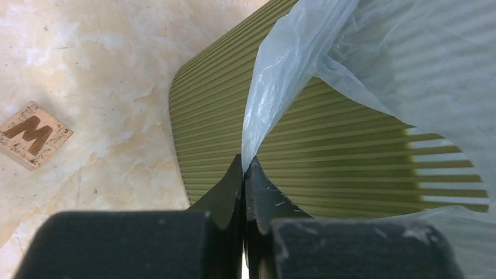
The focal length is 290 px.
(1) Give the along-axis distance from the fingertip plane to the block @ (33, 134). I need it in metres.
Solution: The block @ (33, 134): 0.02 m.
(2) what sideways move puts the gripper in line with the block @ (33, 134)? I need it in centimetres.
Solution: Approximately 13 cm to the left.
